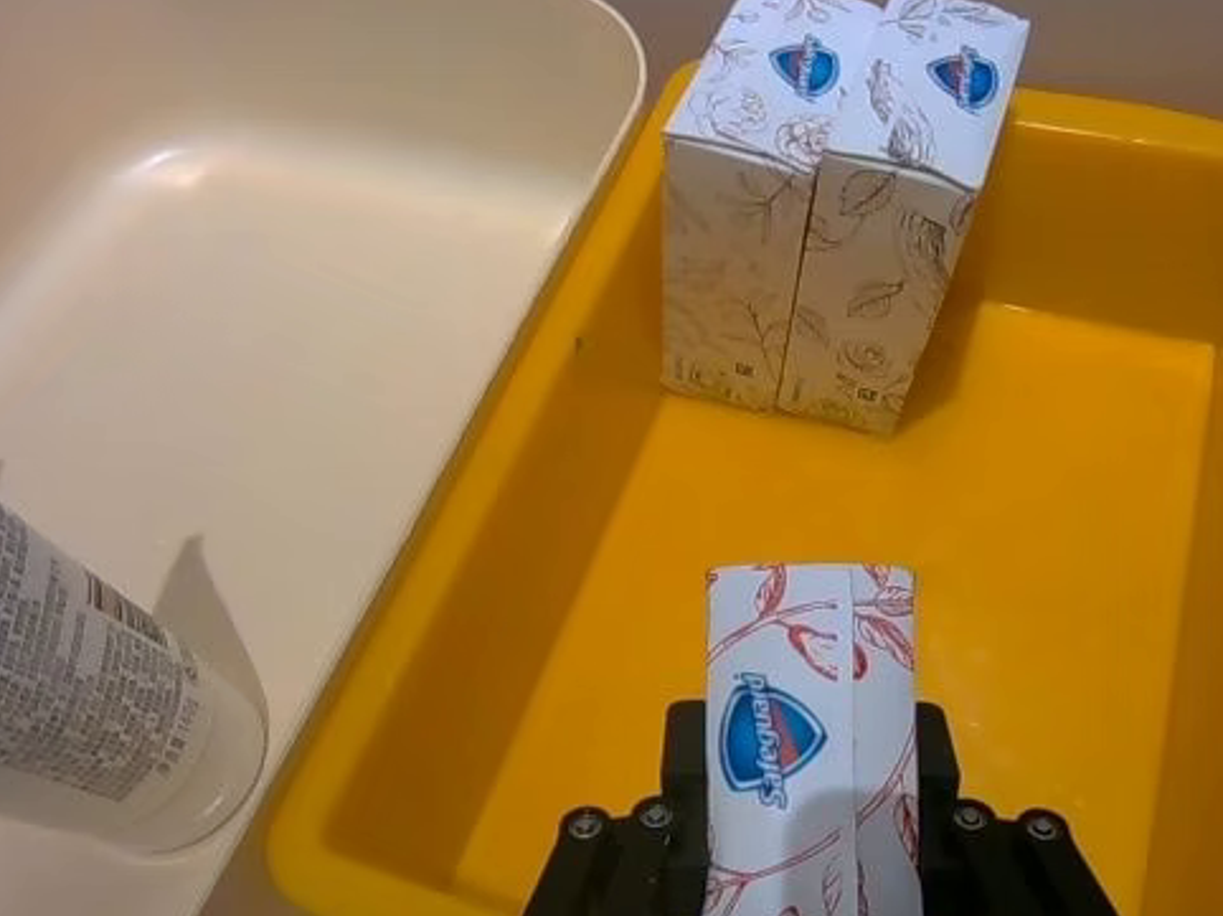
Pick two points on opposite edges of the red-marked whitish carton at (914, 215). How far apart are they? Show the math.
Actual span ≈ 3.4 cm
Edge pixels: (819, 184), (966, 233)
Span in pixels = √((966 - 819)² + (233 - 184)²) = 155 px
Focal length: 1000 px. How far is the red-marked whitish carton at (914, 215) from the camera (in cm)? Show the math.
Depth = focal length · actual span / span in pixels = 1000 · 3.4 / 155 = 21.9 cm
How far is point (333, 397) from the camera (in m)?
0.323
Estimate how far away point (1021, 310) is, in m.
0.315
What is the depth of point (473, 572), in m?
0.213
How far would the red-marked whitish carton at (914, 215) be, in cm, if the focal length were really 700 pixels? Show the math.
Depth = focal length · actual span / span in pixels = 700 · 3.4 / 155 = 15.4 cm
